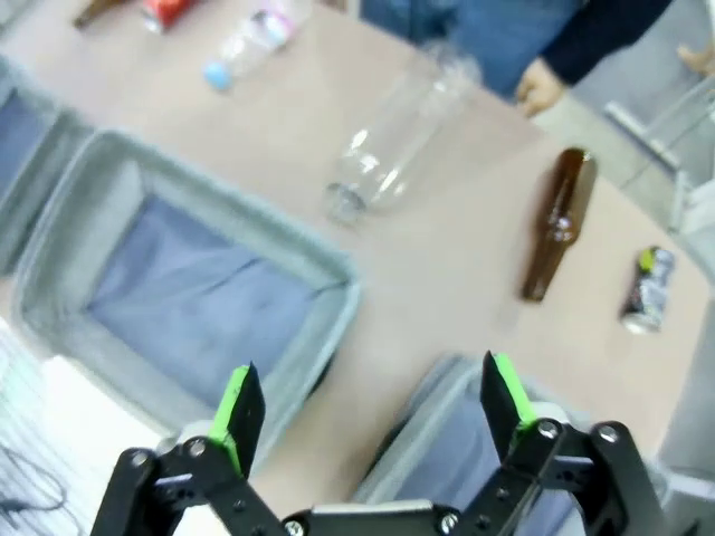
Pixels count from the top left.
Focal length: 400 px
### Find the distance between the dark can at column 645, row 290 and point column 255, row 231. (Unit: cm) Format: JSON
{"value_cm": 43.6}

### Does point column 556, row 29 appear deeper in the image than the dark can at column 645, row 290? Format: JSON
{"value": true}

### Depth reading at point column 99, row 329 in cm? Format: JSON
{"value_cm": 36.4}

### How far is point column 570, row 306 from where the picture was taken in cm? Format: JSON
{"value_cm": 41.8}

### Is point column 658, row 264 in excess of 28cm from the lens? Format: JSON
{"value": true}

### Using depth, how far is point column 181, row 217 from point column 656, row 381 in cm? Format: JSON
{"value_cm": 60.0}

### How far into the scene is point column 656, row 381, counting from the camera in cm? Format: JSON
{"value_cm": 40.9}

